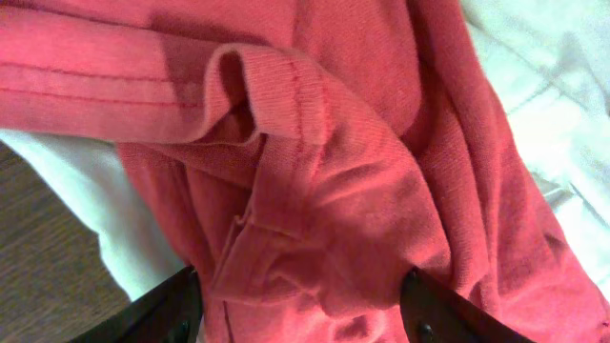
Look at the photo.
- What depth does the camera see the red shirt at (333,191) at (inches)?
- 3.5 inches
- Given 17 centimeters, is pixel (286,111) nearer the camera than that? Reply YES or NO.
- YES
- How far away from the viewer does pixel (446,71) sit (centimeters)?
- 9.2 centimeters
